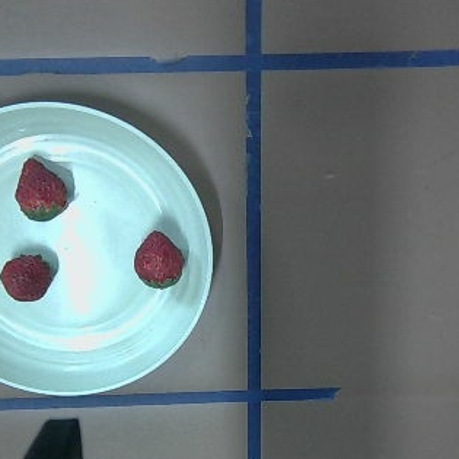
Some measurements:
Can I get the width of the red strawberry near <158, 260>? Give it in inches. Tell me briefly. Around 1.3 inches, I'd say.
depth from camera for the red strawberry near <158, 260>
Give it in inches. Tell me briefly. Close to 17.0 inches.
